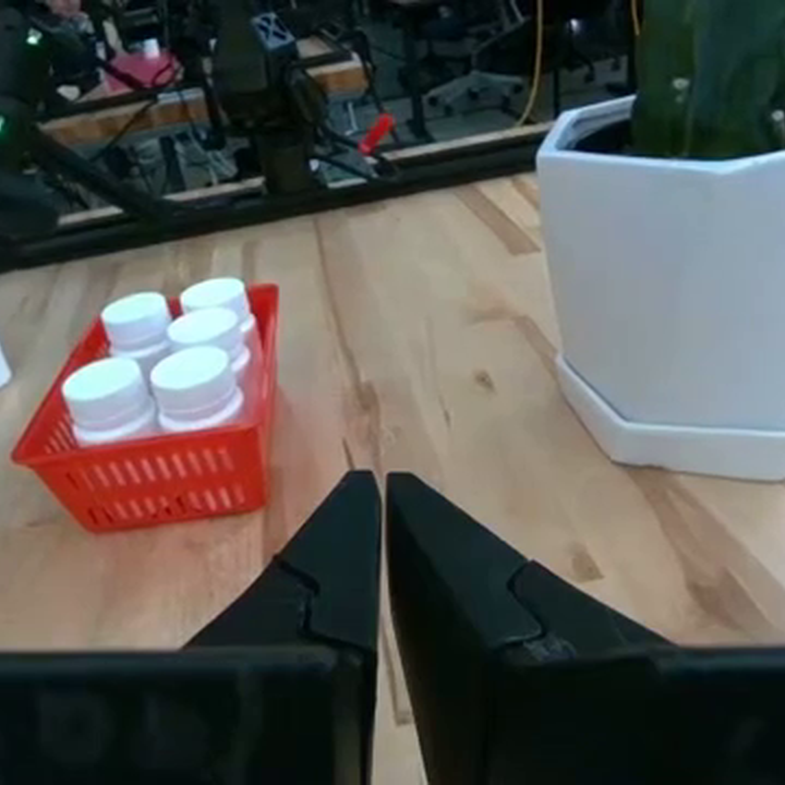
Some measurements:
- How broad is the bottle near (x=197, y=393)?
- Best guess: 0.034 metres.
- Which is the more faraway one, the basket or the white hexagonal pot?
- I think the basket.
